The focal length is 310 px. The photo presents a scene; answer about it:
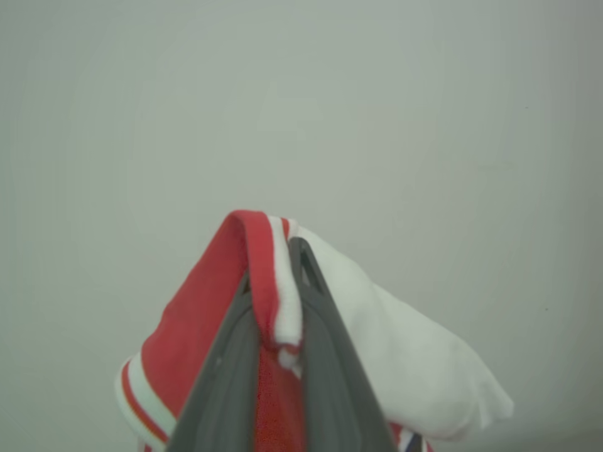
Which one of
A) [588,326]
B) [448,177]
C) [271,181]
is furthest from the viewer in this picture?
[588,326]

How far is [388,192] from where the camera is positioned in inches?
22.17

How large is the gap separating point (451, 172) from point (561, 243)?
0.308 m

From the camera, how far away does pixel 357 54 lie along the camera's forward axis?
0.523 metres

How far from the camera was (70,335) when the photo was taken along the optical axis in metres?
0.448

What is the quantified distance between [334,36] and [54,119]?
44.4cm

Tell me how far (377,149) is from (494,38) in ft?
1.043

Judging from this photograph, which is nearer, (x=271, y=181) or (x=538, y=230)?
(x=271, y=181)

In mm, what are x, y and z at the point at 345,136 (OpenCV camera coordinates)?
(73, -151, 533)

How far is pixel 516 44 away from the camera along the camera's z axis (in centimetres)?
60.7

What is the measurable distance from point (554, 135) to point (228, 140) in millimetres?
638

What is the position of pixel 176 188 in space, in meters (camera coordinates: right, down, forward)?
(-0.193, -0.059, 0.463)

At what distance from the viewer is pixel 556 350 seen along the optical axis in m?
0.687

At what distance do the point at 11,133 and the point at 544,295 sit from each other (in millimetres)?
997

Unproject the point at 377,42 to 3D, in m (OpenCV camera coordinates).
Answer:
(0.127, -0.310, 0.534)

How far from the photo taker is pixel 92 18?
1.324 ft

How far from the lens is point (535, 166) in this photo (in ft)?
2.072

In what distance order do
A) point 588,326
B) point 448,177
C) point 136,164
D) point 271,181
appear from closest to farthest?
1. point 136,164
2. point 271,181
3. point 448,177
4. point 588,326

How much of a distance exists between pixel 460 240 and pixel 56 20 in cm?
74.2

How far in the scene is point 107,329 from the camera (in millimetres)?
461

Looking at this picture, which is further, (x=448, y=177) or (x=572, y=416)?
(x=572, y=416)

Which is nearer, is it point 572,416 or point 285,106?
point 285,106

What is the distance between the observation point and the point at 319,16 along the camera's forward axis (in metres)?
0.503
